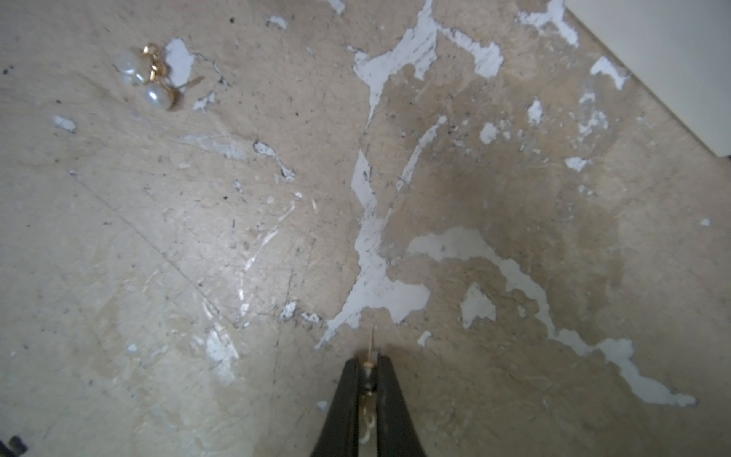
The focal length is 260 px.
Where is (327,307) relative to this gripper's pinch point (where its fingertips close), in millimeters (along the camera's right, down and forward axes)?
(-14, -22, 2)

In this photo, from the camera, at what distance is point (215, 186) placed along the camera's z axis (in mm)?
94

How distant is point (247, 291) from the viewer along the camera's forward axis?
0.310 feet

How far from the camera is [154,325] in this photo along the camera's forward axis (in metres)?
0.09

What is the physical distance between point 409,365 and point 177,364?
85 mm

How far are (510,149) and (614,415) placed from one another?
113 mm

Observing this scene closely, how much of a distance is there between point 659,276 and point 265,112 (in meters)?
0.17

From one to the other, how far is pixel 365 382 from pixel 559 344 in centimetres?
8.1

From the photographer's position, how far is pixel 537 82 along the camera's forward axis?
0.10m

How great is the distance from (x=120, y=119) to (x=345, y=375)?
11.4cm

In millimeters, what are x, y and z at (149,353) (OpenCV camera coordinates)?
(-77, 42, 92)

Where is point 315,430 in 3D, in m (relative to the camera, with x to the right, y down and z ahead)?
(-0.018, 0.071, 0.097)

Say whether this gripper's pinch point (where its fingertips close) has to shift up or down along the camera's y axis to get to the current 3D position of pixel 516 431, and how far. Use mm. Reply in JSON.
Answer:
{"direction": "down", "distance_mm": 26}

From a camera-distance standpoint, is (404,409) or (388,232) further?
(388,232)

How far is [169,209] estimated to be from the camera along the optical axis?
0.303 ft

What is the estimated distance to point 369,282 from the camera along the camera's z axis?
9.8cm

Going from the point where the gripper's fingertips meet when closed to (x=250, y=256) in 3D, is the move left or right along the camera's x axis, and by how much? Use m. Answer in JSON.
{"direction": "left", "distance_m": 0.043}

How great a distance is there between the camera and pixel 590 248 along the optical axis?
0.11 m

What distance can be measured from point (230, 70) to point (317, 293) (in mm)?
83

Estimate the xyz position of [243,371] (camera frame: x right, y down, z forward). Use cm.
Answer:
(-4.4, 4.9, 9.4)

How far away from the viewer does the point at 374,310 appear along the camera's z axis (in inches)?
3.88

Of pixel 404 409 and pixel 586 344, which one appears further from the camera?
pixel 586 344

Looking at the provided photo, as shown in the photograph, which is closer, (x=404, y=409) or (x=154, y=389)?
(x=404, y=409)

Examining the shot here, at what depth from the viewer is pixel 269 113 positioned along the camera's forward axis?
0.10m

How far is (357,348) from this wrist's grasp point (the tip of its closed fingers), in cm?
0.9
